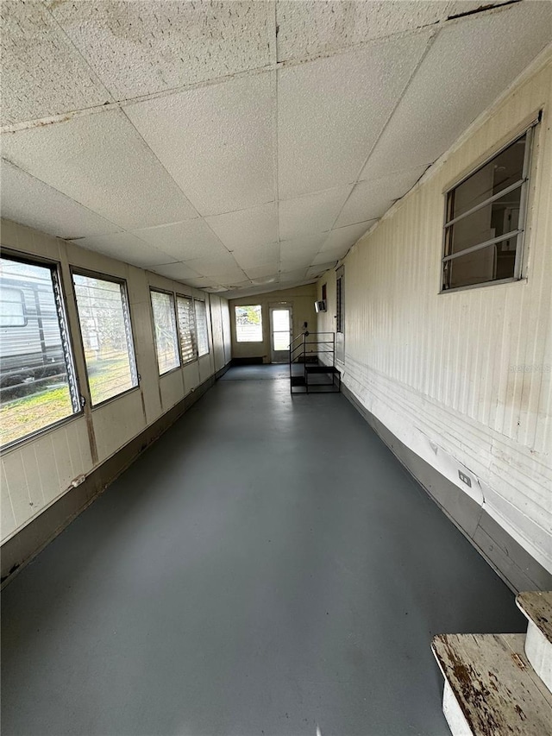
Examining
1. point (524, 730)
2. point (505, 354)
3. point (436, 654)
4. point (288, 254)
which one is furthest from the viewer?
point (288, 254)

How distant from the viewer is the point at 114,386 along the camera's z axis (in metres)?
2.97

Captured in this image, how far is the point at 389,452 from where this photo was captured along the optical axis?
326cm

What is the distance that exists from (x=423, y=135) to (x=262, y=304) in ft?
26.1

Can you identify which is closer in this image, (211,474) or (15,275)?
(15,275)

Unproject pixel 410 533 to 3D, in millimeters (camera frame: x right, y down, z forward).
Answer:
(980, 1202, 2016)

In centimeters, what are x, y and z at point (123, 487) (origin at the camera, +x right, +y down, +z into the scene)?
(-150, 118, 273)

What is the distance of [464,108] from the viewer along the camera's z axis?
1.47m

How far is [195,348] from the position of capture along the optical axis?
230 inches

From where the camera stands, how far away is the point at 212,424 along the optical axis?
4418 millimetres

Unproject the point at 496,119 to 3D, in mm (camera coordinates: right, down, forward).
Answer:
(1192, -1344, 1502)

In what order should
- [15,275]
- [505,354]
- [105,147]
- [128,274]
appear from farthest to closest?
1. [128,274]
2. [15,275]
3. [505,354]
4. [105,147]

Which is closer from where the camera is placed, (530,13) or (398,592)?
(530,13)

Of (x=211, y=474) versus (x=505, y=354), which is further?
(x=211, y=474)

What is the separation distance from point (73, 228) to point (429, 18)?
92.1 inches

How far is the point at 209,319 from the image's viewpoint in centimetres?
698

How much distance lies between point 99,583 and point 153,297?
3418 mm

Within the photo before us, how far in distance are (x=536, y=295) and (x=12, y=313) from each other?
120 inches

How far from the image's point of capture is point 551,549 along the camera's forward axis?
1.30 meters

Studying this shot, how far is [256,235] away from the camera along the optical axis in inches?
122

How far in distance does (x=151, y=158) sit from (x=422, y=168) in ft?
6.47

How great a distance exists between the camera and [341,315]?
590cm

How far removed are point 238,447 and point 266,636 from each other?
2.23m
